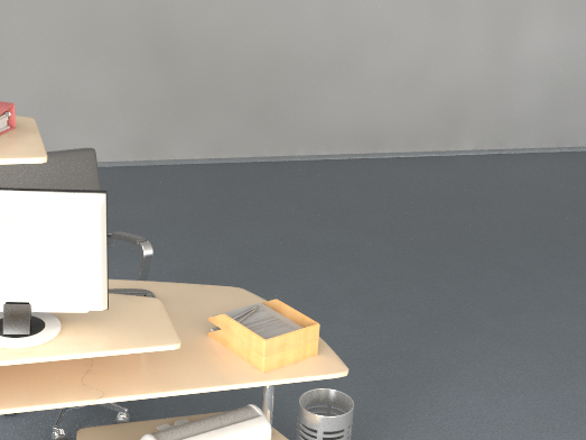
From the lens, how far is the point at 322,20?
24.9ft

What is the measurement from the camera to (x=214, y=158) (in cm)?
767

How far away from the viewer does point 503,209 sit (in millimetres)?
7077

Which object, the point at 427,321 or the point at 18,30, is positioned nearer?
the point at 427,321

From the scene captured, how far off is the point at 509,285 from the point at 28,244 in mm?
3562

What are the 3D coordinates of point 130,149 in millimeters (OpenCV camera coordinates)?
(-1205, -515, 7452)

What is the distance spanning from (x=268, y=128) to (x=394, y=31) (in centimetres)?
123

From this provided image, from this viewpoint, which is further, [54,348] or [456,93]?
[456,93]

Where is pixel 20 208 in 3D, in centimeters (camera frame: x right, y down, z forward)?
(-77, -3, 285)

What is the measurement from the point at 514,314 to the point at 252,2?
10.6 ft

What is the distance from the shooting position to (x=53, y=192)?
9.43 ft

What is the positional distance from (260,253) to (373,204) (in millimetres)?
1274

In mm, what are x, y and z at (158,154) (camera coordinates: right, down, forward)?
(-1008, -487, 7530)

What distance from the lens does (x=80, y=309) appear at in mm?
2958

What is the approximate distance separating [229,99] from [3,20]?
1.69 metres

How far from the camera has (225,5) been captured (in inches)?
288

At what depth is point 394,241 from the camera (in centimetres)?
634

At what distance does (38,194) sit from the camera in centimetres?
287

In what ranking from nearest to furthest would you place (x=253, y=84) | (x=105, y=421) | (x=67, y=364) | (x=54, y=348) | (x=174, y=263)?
(x=54, y=348) → (x=67, y=364) → (x=105, y=421) → (x=174, y=263) → (x=253, y=84)

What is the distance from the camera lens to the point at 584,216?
7.06m

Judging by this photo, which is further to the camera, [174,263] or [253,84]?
[253,84]

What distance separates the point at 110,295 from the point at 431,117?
210 inches

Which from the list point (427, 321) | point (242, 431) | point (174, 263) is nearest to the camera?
point (242, 431)
